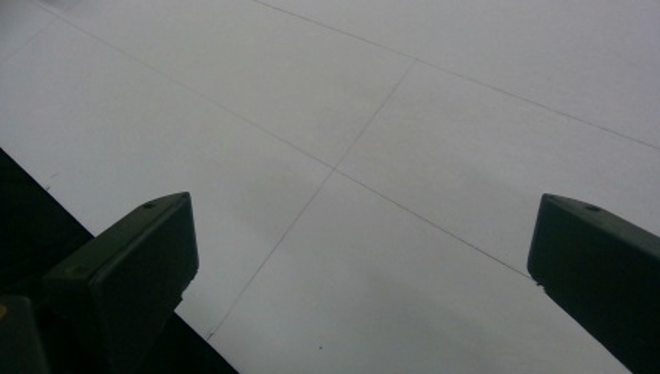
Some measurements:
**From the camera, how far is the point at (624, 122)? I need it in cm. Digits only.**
17.7

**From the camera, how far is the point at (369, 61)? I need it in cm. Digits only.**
22.3

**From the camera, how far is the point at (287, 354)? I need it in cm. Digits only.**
15.6

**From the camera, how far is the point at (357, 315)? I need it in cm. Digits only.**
15.8

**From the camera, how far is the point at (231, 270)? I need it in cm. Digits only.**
17.7

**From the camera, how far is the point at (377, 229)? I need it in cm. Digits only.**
17.4

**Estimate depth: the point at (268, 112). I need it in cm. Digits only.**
21.8

